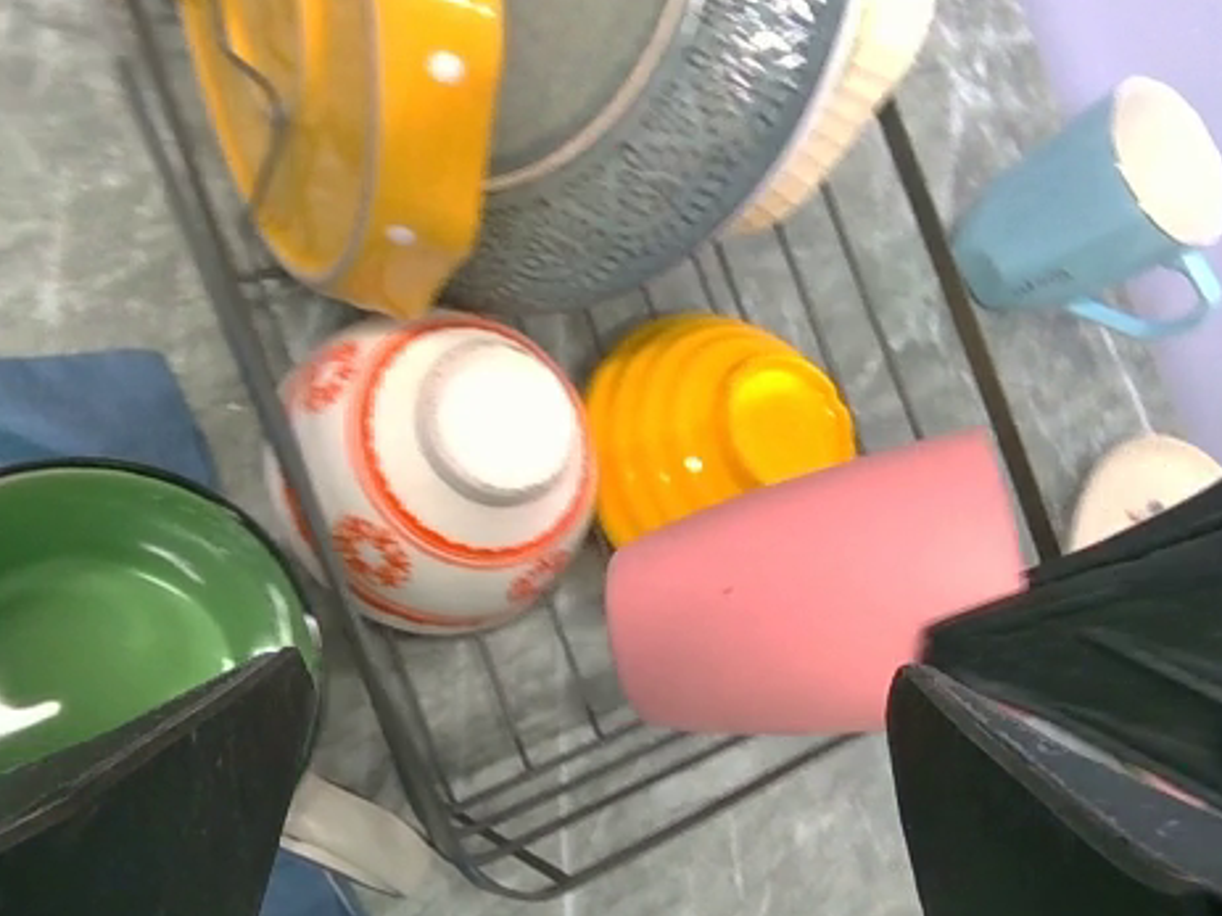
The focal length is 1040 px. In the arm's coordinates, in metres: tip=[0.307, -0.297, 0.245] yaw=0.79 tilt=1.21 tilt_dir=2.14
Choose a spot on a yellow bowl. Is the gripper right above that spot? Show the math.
Yellow bowl: at (341, 35)
Spot straight below the gripper: (272, 769)
Offset right in the image ≈ -0.031 m, ignoring height (the point only appears right of the landing spot because of the viewpoint)
Offset up in the image ≈ 0.163 m
Image right, in the arm's axes = (cos(yaw), sin(yaw)) = (cos(0.79), sin(0.79)) = (0.704, 0.710)
Image up, in the arm's axes = (-sin(yaw), cos(yaw)) = (-0.710, 0.704)
Move = offset right × image right + offset up × image up = -0.031 × (0.704, 0.710) + 0.163 × (-0.710, 0.704) = (-0.138, 0.093) m
New position = tip + move = (0.307, -0.297) + (-0.138, 0.093) = (0.169, -0.204) m
Length of the move = √((-0.138)² + 0.093²) = 0.166 m
Lined up (within 0.02 m)? 0.166 ≥ 0.02, so no
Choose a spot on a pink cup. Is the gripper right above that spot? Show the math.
Pink cup: at (771, 611)
Spot straight below the gripper: (272, 769)
Offset right in the image ≈ 0.086 m
Offset up in the image ≈ 0.035 m
Image right, in the arm's axes = (cos(yaw), sin(yaw)) = (cos(0.79), sin(0.79)) = (0.704, 0.710)
Image up, in the arm's axes = (-sin(yaw), cos(yaw)) = (-0.710, 0.704)
Move = offset right × image right + offset up × image up = 0.086 × (0.704, 0.710) + 0.035 × (-0.710, 0.704) = (0.036, 0.086) m
New position = tip + move = (0.307, -0.297) + (0.036, 0.086) = (0.343, -0.211) m
Length of the move = √(0.036² + 0.086²) = 0.093 m
Lined up (within 0.02 m)? 0.093 ≥ 0.02, so no
